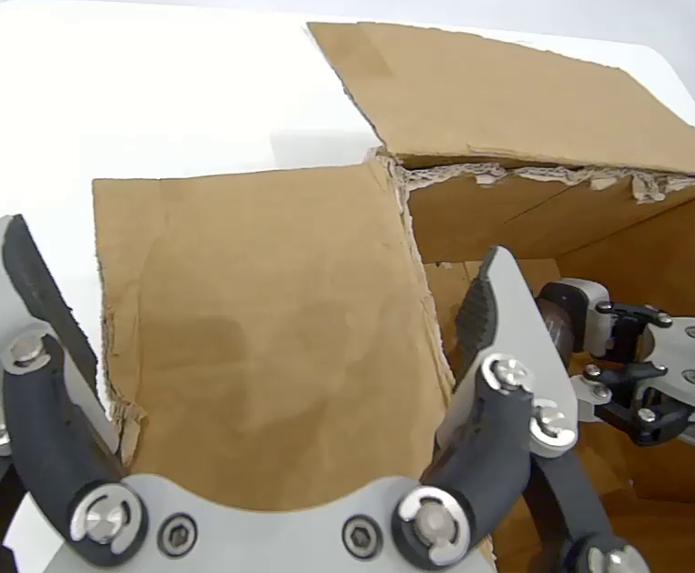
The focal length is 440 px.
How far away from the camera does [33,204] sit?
0.25 meters

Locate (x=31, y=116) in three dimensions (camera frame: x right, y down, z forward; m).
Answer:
(-0.224, -0.120, 0.266)

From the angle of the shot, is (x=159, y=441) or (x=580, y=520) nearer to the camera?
(x=580, y=520)

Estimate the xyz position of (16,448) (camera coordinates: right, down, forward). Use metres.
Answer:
(-0.054, 0.027, 0.066)

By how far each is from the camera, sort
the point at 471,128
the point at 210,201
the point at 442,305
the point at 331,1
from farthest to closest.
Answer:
the point at 331,1
the point at 442,305
the point at 471,128
the point at 210,201

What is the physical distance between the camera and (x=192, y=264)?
0.14 meters

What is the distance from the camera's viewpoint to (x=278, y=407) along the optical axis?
14.1 cm

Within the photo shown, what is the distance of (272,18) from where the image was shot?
0.39 meters

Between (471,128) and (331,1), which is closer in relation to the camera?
(471,128)

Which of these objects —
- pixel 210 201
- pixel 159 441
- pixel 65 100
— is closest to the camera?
pixel 159 441

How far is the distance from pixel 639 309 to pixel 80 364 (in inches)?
13.37

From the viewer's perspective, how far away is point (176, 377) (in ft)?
0.44

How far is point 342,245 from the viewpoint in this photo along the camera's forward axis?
0.528ft

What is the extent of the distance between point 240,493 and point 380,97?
7.39 inches

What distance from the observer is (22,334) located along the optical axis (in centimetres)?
7.6

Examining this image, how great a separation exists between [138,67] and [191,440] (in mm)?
315

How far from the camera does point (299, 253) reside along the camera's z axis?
0.507 ft

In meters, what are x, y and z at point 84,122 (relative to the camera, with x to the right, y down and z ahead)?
(-0.193, -0.120, 0.284)

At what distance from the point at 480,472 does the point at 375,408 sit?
8.5cm

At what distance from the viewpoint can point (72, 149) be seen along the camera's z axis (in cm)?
27.5

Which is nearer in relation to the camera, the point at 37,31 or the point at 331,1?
the point at 37,31

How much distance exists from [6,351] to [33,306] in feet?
0.03

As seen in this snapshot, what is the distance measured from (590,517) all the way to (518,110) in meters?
0.21
